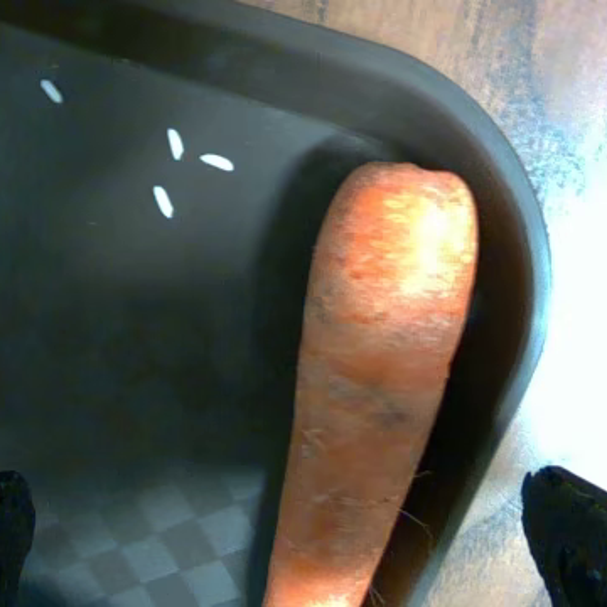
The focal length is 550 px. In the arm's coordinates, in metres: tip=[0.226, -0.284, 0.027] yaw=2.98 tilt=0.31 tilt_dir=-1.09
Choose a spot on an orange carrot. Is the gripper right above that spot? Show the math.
Orange carrot: pixel (397, 245)
Going straight down, the gripper lands at: (287, 462)
Error right in the image: about 0.019 m
Error up in the image: about 0.045 m
Image right, in the arm's axes = (cos(yaw), sin(yaw)) = (cos(2.98), sin(2.98)) = (-0.987, 0.161)
Image up, in the arm's axes = (-sin(yaw), cos(yaw)) = (-0.161, -0.987)
Move = error right * image right + error up * image up = 0.019 * (-0.987, 0.161) + 0.045 * (-0.161, -0.987) = (-0.026, -0.041) m
New position = tip + move = (0.226, -0.284) + (-0.026, -0.041) = (0.200, -0.325) m
Distance to move = sqrt((-0.026)^2 + (-0.041)^2) = 0.049 m
Lined up (within 0.02 m)? 0.049 >= 0.02, so no
